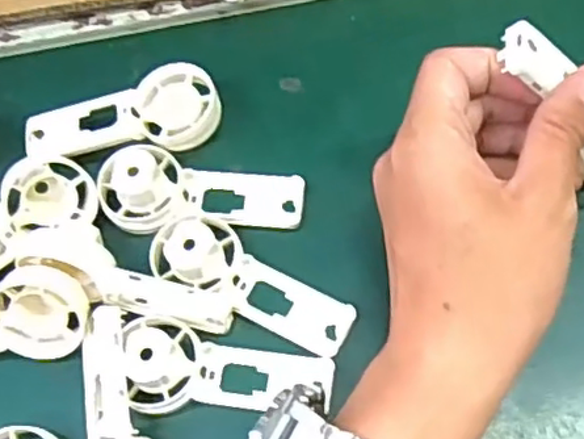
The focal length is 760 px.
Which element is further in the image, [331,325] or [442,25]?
[442,25]

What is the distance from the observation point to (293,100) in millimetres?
383

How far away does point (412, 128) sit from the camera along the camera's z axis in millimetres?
281

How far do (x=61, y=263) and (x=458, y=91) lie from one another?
0.179 metres

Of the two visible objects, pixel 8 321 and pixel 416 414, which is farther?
pixel 8 321

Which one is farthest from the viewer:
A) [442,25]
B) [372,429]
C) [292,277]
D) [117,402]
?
[442,25]

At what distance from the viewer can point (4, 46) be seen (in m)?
0.413

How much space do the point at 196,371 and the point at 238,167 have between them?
101 mm

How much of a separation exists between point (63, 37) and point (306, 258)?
186 mm

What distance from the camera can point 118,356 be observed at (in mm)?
311

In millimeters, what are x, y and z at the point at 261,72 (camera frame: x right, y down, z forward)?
(-15, -74, 389)

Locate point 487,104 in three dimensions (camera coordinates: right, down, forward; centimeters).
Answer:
(8.2, -4.8, 31.6)

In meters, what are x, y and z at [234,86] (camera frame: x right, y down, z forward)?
(-0.029, -0.067, 0.386)

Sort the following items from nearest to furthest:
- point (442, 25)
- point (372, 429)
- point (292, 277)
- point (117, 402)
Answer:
point (372, 429)
point (117, 402)
point (292, 277)
point (442, 25)

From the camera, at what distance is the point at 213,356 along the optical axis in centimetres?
32.5

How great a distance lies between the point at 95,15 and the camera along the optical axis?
1.357 feet

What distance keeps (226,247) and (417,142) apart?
0.342ft

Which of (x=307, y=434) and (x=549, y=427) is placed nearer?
(x=307, y=434)

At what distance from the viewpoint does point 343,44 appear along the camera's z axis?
1.294ft

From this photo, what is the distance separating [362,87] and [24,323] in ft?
0.640

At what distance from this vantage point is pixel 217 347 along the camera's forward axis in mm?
327

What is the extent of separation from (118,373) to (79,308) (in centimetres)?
3.5

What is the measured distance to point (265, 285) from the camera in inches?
13.39
